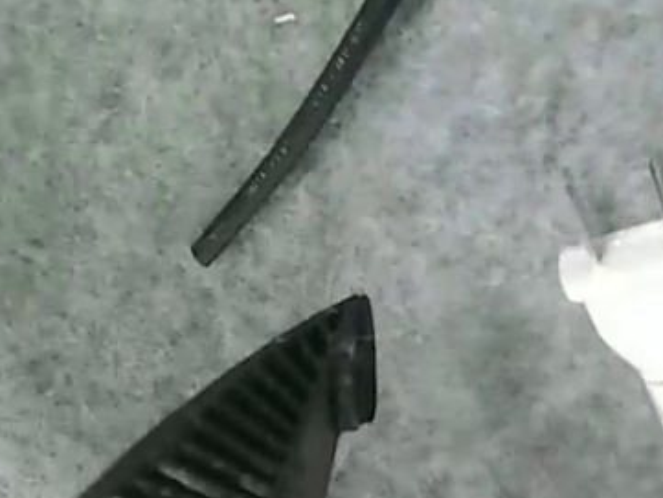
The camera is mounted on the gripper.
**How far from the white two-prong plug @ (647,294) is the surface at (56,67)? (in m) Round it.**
approx. 0.11 m

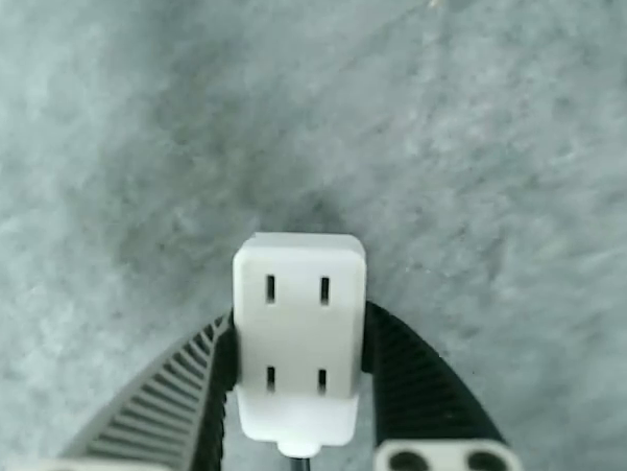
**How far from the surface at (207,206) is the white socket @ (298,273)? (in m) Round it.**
approx. 0.05 m

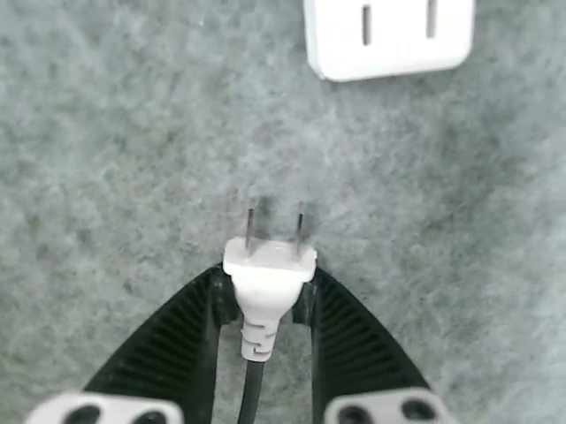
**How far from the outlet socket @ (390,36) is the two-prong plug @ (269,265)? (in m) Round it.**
approx. 0.06 m

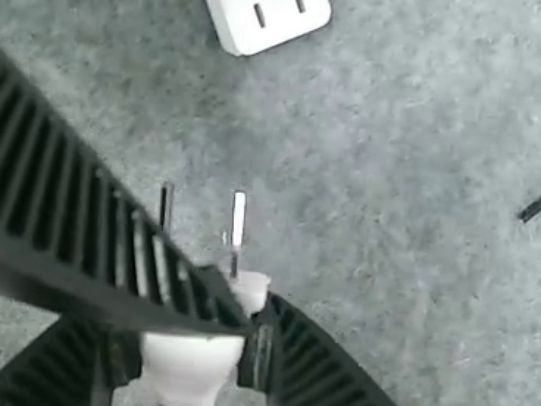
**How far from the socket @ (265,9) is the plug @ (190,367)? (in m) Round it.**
approx. 0.11 m

